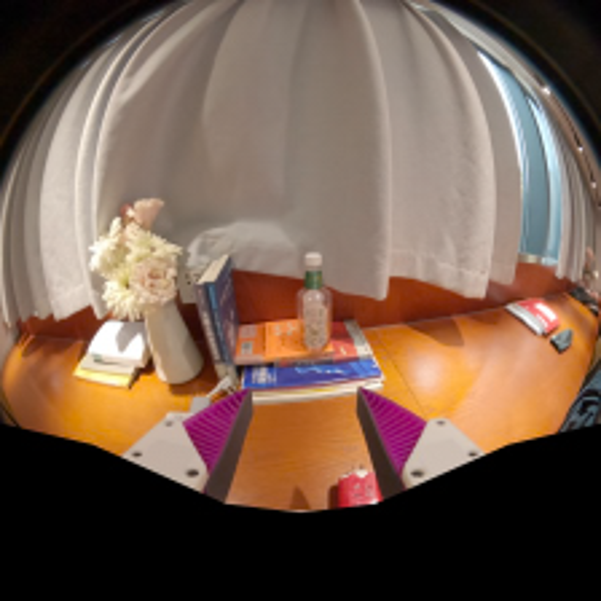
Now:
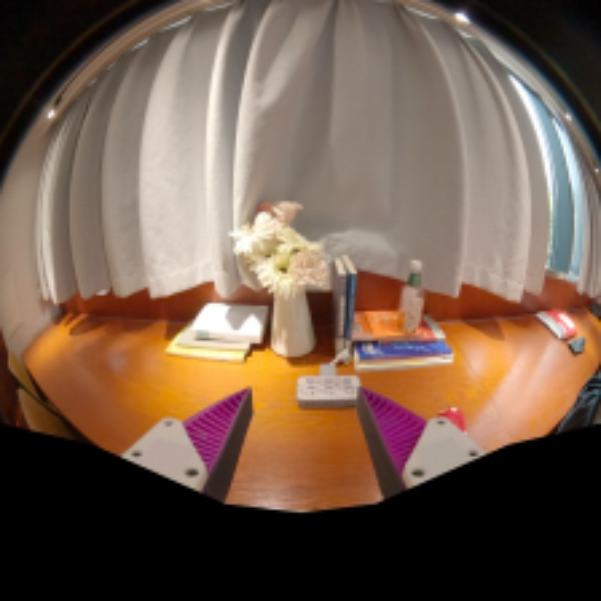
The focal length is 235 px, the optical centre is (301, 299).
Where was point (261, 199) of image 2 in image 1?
[122, 202]
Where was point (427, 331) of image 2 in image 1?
[346, 345]
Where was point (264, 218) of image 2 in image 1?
[115, 224]
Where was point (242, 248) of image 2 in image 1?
[94, 263]
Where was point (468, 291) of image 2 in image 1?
[409, 287]
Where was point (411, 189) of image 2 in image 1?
[312, 158]
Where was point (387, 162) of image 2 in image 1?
[279, 130]
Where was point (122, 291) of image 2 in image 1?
[41, 313]
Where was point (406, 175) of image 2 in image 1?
[304, 142]
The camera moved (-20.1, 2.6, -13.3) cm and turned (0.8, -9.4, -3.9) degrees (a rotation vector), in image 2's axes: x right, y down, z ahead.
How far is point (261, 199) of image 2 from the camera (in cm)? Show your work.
Same point in image 1: (122, 202)
Lens distortion: too large to triangulate
Estimated depth ≈ 53.2 cm
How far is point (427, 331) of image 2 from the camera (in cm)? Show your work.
Same point in image 1: (346, 345)
Lens distortion: too large to triangulate
Estimated depth ≈ 62.8 cm
